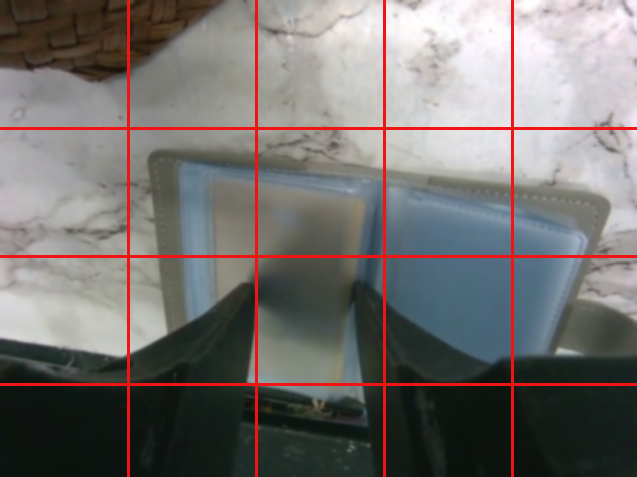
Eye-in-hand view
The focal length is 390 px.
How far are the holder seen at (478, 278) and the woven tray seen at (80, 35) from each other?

138 millimeters

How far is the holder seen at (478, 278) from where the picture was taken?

135 millimeters

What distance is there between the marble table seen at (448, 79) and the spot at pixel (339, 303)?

86 millimeters

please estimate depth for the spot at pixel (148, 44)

120 millimeters

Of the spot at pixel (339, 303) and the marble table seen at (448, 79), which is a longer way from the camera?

the spot at pixel (339, 303)

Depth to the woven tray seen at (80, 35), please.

99 millimeters

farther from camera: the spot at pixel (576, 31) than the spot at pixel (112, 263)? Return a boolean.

false

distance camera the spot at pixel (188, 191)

144 millimeters

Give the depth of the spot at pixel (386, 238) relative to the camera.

138 millimeters

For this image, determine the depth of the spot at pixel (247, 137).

141 millimeters

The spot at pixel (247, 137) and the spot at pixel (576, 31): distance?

108 millimeters

